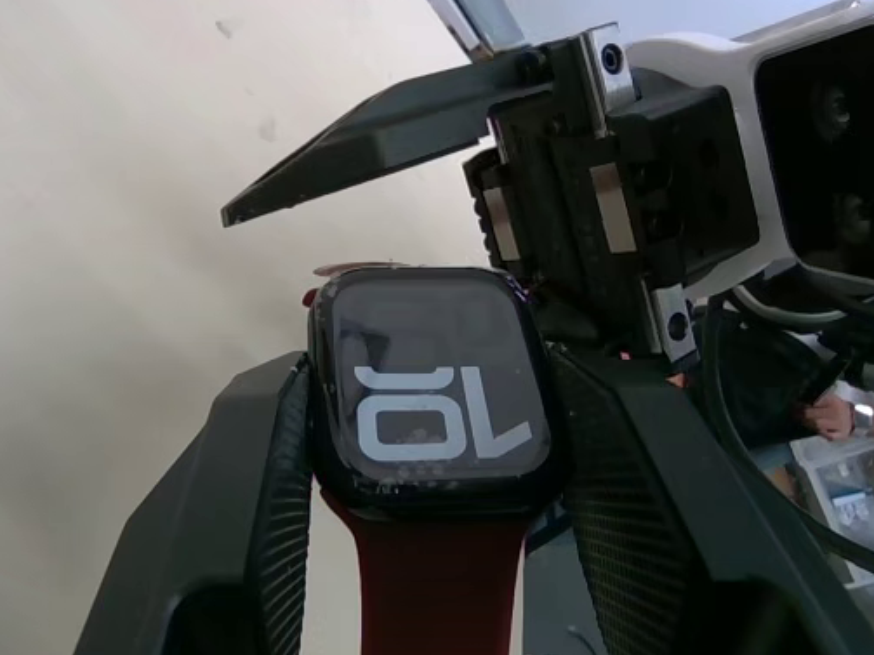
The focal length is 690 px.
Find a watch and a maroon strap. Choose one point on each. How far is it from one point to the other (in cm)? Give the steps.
Watch: at (438, 443), depth ~ 8.5 cm
Maroon strap: at (435, 581), depth ~ 8.7 cm
Difference across the image ~ 1.8 cm
Depth difference = 8.7 - 8.5 = 0.2 cm
Total distance = sqrt(difference across the image**2 + depth difference**2) = sqrt(1.8**2 + 0.2**2) = 1.8 cm
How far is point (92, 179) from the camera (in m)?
0.183
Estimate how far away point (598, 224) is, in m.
0.142
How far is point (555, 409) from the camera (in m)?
0.090
